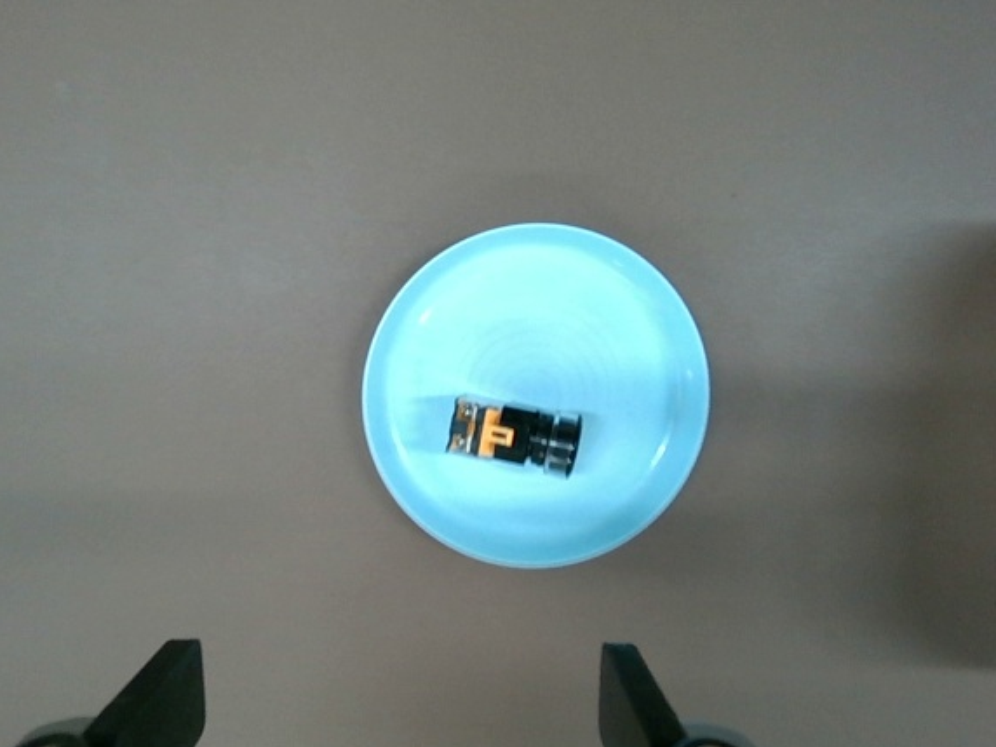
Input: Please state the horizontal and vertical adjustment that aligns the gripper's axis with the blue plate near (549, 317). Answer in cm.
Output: Right by 6.7 cm; up by 10.2 cm.
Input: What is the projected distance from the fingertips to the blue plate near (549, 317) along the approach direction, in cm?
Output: 21.3 cm.
